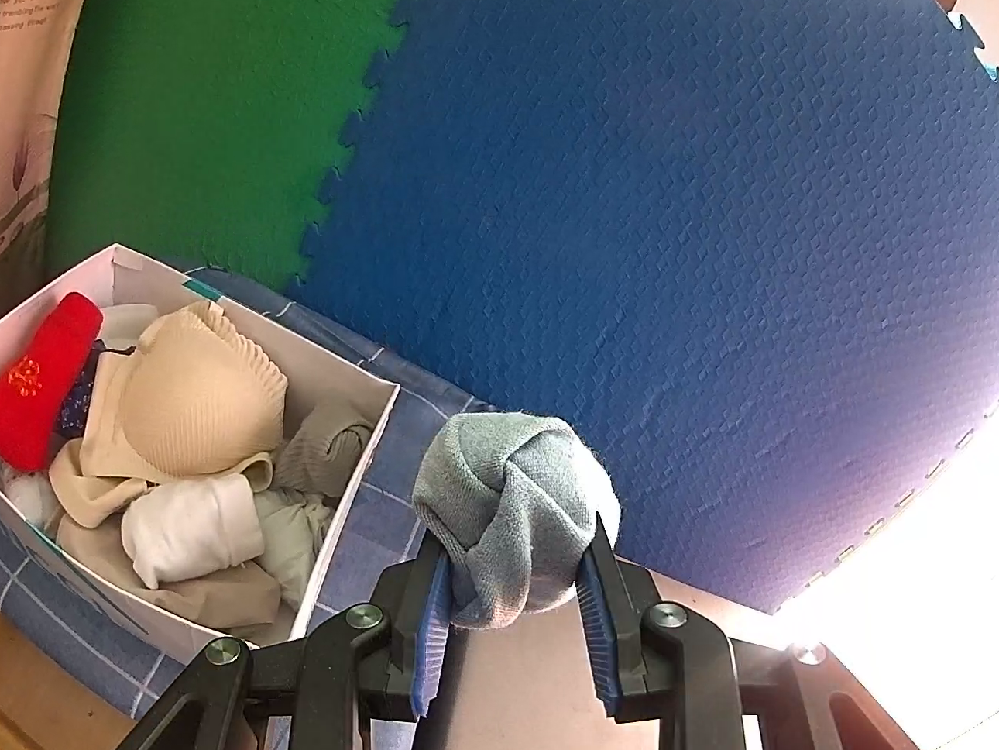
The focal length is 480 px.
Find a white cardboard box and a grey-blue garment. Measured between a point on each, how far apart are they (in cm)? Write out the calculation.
White cardboard box: at (115, 273), depth: about 29.7 cm
Grey-blue garment: at (511, 490), depth: about 10.4 cm
Gap across the image: about 37.0 cm
Depth gap = 29.7 - 10.4 = 19.3 cm
Total distance = sqrt(gap across the image^2 + depth gap^2) = sqrt(37.0^2 + 19.3^2) = 41.7 cm
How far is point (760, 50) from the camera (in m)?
0.33
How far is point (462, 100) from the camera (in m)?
0.41
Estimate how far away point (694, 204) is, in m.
0.44
